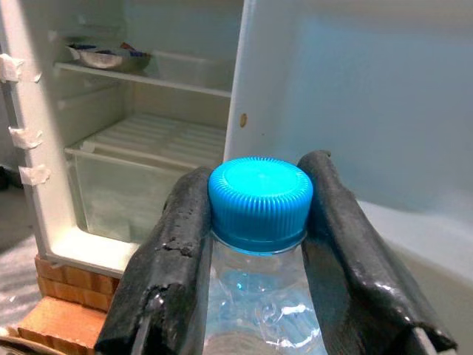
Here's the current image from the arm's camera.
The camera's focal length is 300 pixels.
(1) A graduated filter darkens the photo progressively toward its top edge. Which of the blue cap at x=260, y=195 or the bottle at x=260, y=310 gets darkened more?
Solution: The blue cap
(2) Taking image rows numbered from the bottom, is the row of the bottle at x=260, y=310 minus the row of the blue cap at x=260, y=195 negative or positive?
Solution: Negative
